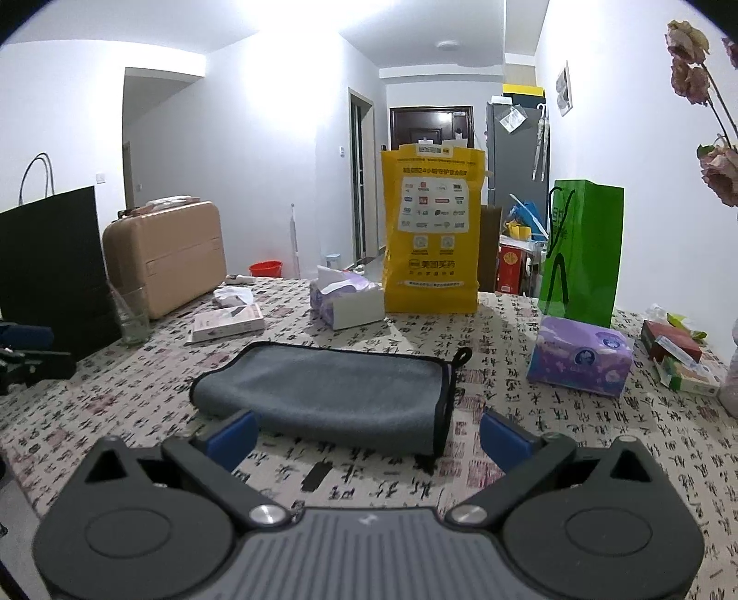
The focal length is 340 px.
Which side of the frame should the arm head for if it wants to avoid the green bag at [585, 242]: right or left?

left

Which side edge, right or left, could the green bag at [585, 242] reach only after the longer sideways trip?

left

